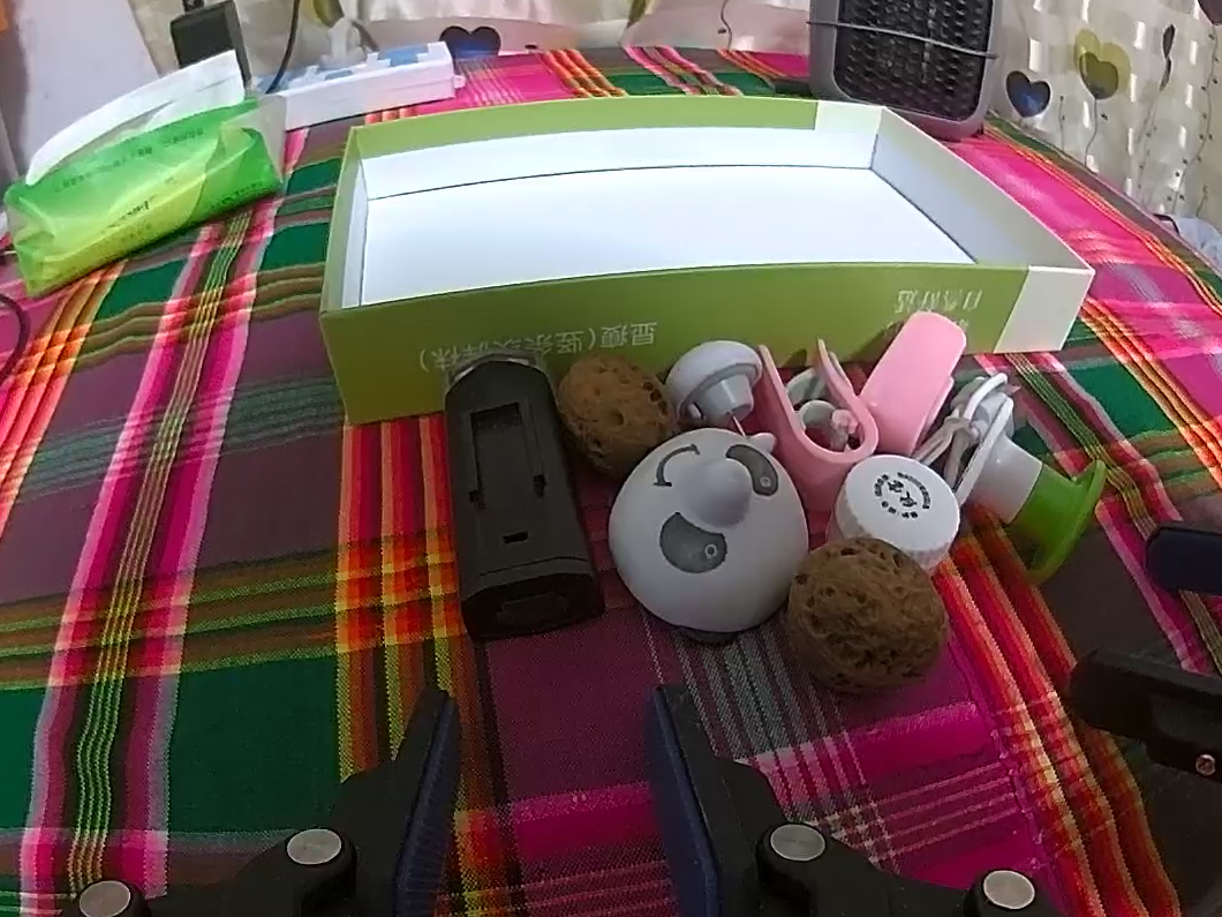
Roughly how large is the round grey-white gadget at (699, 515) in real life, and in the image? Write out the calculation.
True size ~ 4.0 cm
Opposite edges: (665, 443), (752, 625)
Size in the image = sqrt((752 - 665)**2 + (625 - 443)**2) = 202 px
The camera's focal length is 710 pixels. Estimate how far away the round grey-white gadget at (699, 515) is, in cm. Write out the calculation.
Distance from the camera = focal length * true size / size in the image = 710 * 4.0 / 202 = 14.1 cm
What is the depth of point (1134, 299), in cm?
23.1
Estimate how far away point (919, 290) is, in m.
0.173
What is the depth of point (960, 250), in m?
0.241
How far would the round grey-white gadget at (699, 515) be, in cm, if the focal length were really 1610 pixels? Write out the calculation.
Distance from the camera = focal length * true size / size in the image = 1610 * 4.0 / 202 = 31.9 cm
